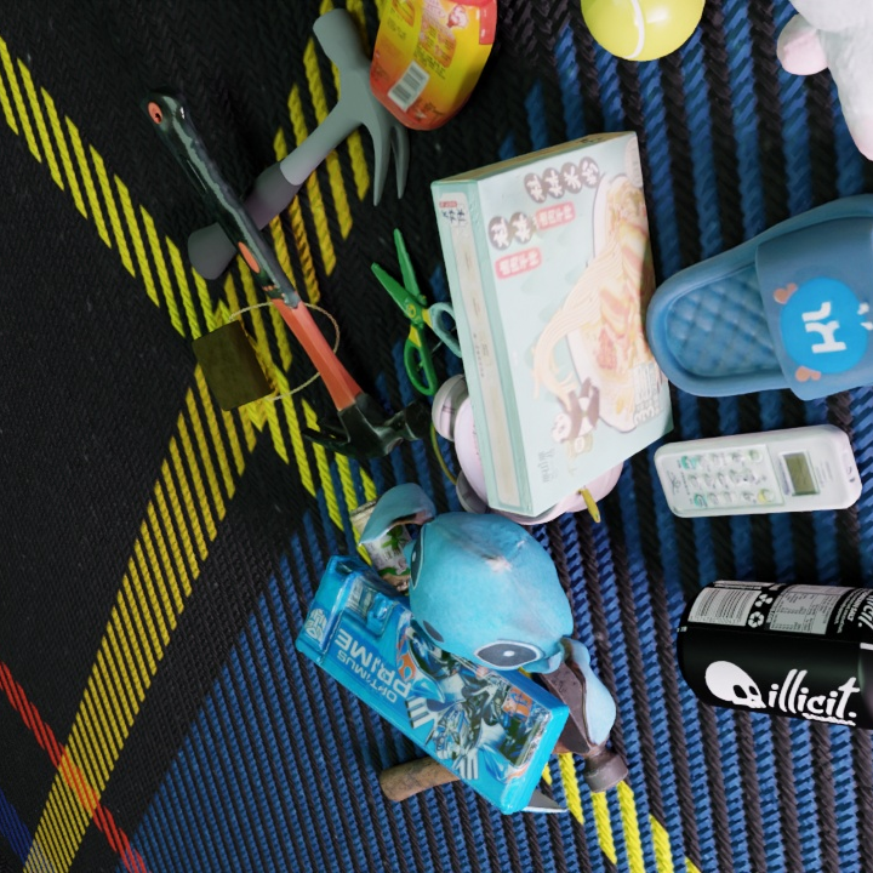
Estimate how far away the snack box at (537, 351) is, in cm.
65.7
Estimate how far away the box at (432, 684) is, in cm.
90.1
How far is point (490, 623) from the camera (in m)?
0.74
